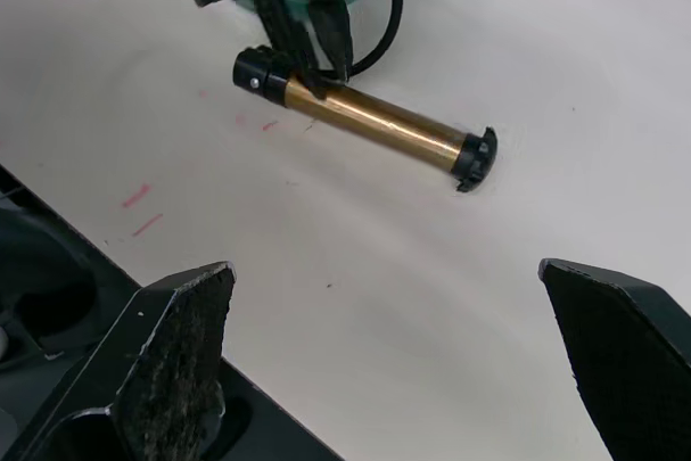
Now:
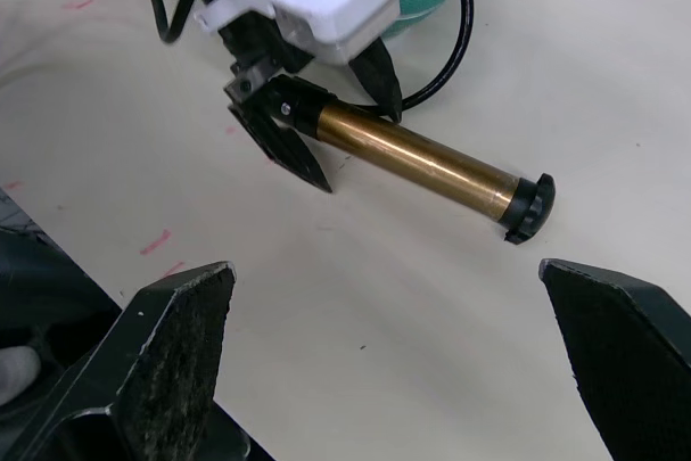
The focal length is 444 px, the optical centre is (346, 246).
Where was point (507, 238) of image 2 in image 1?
[456, 188]
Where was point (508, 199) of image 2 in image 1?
[456, 152]
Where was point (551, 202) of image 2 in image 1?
[494, 152]
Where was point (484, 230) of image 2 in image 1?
[436, 182]
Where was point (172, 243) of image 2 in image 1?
[151, 196]
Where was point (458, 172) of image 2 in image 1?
[412, 129]
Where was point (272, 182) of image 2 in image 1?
[243, 141]
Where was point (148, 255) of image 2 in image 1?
[129, 208]
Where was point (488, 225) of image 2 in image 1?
[440, 178]
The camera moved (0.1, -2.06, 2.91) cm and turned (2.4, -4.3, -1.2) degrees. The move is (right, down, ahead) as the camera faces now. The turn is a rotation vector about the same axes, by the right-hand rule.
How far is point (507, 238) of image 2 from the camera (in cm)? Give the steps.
Match in image 1: (456, 188)
Lens distortion: small
Without the rotation = (456, 188) rotated by (-2.4, 4.3, 1.2) degrees = (493, 208)
Disparity in y = 208 - 238 = -30 px
Pixels from centre = 208 - 246 = -38 px
Depth = (focal length * move down - pixels from centre * move ahead) / disparity = (444 * (-2.06) - (-38) * 2.91) / (-30) = (-914.64 - (-110.58)) / (-30) = -804.06 / (-30) = 26.8 cm
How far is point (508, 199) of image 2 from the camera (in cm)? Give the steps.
Match in image 1: (456, 152)
Lens distortion: small
Without the rotation = (456, 152) rotated by (-2.4, 4.3, 1.2) degrees = (493, 172)
Disparity in y = 172 - 199 = -27 px
Pixels from centre = 172 - 246 = -74 px
Depth = (focal length * move down - pixels from centre * move ahead) / disparity = (444 * (-2.06) - (-74) * 2.91) / (-27) = (-914.64 - (-215.34)) / (-27) = -699.3 / (-27) = 25.9 cm
